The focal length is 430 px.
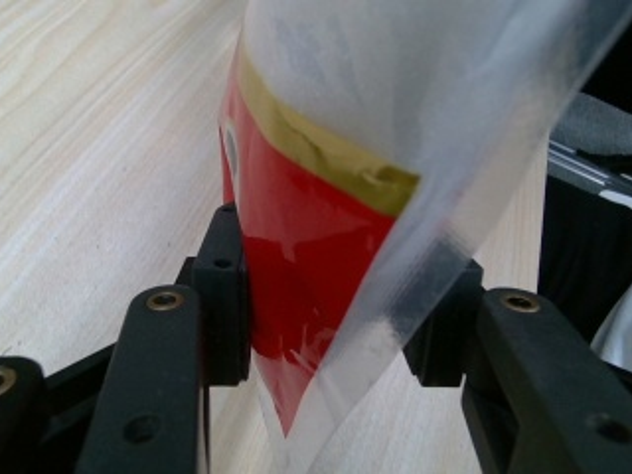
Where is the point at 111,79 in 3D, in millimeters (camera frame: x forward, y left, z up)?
(207, 101, 78)

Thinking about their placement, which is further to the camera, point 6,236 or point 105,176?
point 105,176

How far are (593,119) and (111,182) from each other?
1.603 m

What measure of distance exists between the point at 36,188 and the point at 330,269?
15.1 cm

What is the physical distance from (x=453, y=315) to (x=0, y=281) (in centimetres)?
15.3

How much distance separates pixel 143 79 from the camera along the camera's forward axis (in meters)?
0.212

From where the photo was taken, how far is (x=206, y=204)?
7.19 inches

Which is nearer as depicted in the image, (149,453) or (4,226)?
(149,453)

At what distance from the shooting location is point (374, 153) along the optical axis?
63 millimetres

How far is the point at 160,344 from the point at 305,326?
0.096 ft

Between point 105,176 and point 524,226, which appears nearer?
point 105,176

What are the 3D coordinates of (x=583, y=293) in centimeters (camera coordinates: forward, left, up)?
(29.9, -18.1, -3.8)

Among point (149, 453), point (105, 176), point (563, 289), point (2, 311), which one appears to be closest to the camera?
point (149, 453)

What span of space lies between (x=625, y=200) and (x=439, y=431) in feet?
3.944

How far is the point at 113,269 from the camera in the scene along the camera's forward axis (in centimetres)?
15.9

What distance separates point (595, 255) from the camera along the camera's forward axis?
31.7 centimetres

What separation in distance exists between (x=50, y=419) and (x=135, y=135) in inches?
6.29

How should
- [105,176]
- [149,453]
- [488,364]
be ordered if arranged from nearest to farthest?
[149,453], [488,364], [105,176]

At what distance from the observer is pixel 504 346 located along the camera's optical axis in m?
0.068

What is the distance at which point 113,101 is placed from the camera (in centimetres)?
20.0

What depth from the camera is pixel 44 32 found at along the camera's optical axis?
0.212 metres

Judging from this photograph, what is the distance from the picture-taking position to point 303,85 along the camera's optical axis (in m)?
0.065

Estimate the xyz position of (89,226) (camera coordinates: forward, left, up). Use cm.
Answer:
(16.6, 9.0, 0.4)
